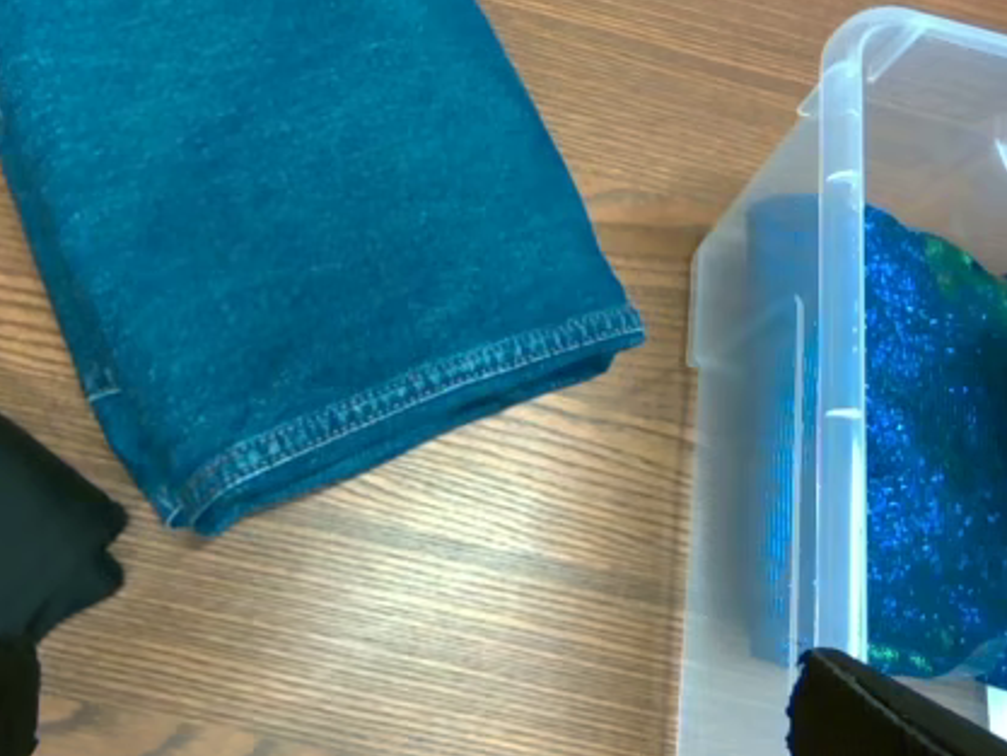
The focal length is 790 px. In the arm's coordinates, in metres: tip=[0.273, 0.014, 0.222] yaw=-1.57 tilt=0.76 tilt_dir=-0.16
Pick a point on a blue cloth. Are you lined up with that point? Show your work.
Blue cloth: pixel (324, 271)
Where the gripper would land, going straight down: (318, 644)
Gap right in the picture ≈ -0.006 m
Gap up in the picture ≈ 0.131 m
Picture right, in the arm's axes = (cos(yaw), sin(yaw)) = (cos(-1.57), sin(-1.57)) = (0.001, -1.000)
Picture up, in the arm's axes = (-sin(yaw), cos(yaw)) = (1.000, 0.001)
Move = gap right × picture right + gap up × picture up = -0.006 × (0.001, -1.000) + 0.131 × (1.000, 0.001) = (0.131, 0.006) m
Goal = tip + move = (0.273, 0.014) + (0.131, 0.006) = (0.404, 0.020) m
Distance to move = √(0.131² + 0.006²) = 0.131 m
Lined up (within 0.02 m)? 0.131 ≥ 0.02, so no
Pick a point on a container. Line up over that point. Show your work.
Container: pixel (974, 129)
Where the gripper would land, going straight down: (318, 644)
Gap right in the picture ≈ 0.242 m
Gap up in the picture ≈ 0.194 m
Picture right, in the arm's axes = (cos(yaw), sin(yaw)) = (cos(-1.57), sin(-1.57)) = (0.001, -1.000)
Picture up, in the arm's axes = (-sin(yaw), cos(yaw)) = (1.000, 0.001)
Move = gap right × picture right + gap up × picture up = 0.242 × (0.001, -1.000) + 0.194 × (1.000, 0.001) = (0.194, -0.242) m
Goal = tip + move = (0.273, 0.014) + (0.194, -0.242) = (0.467, -0.228) m
Distance to move = √(0.194² + (-0.242)²) = 0.310 m
Lined up before the move (within 0.02 m)? 0.310 ≥ 0.02, so no
